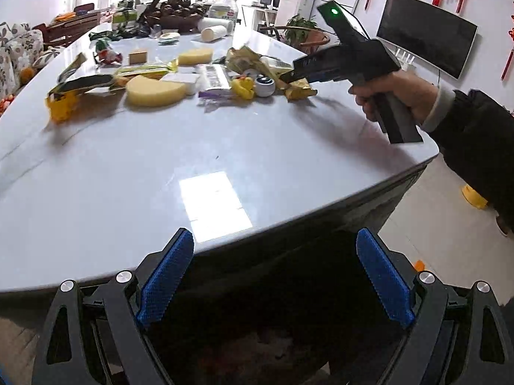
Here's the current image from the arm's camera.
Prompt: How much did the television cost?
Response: Can't tell from the photo.

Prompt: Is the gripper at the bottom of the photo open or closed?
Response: It is open.

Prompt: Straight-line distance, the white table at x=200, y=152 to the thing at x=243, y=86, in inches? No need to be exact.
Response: ~5 in

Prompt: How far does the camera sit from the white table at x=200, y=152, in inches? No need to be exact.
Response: ~9 in

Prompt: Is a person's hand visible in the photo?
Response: Yes, a person's hand is visible on the right side.

